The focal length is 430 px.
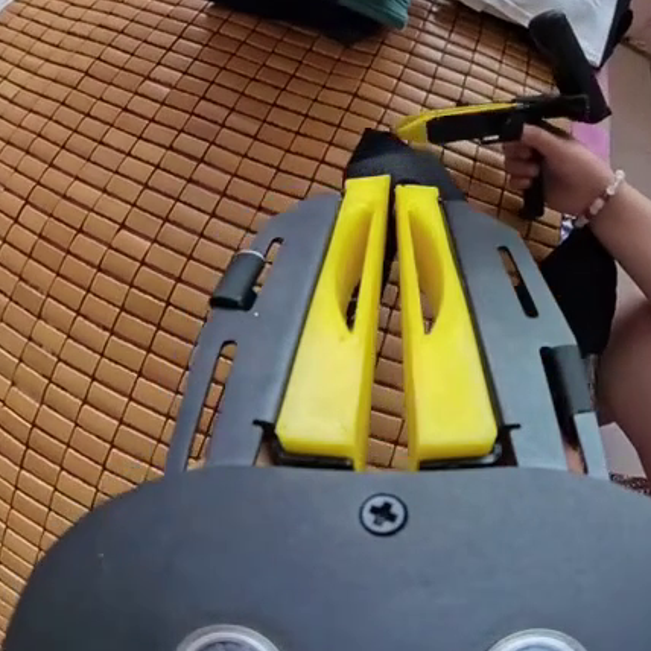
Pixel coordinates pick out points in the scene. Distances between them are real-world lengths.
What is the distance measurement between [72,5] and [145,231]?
40.6cm

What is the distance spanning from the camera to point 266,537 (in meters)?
0.06

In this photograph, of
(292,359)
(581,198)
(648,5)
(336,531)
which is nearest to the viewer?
(336,531)

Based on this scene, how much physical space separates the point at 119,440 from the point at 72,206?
0.804 feet

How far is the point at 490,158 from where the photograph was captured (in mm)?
456

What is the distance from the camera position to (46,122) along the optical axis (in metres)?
0.43

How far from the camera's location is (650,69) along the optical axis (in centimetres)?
122.8

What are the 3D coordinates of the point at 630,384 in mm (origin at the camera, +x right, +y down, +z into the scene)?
(360, 97, 447)

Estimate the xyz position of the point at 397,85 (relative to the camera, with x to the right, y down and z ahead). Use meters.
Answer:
(0.085, -0.293, 0.465)

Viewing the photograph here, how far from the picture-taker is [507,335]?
7.9 centimetres

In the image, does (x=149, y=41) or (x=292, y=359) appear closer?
(x=292, y=359)

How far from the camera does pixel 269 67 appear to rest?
461 millimetres

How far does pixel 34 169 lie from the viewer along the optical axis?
0.42 metres

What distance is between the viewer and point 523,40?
48.9 cm

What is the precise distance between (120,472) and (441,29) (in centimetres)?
66.4

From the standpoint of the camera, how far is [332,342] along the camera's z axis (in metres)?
0.08

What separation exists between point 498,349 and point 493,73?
55.8cm

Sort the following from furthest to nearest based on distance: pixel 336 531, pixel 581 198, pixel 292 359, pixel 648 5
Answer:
1. pixel 648 5
2. pixel 581 198
3. pixel 292 359
4. pixel 336 531

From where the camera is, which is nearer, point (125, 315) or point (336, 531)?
point (336, 531)

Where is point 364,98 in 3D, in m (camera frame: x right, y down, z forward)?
(0.042, -0.269, 0.460)

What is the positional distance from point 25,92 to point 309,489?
0.63 m

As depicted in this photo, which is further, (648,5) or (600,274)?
(648,5)

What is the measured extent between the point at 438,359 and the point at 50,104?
58.0 centimetres
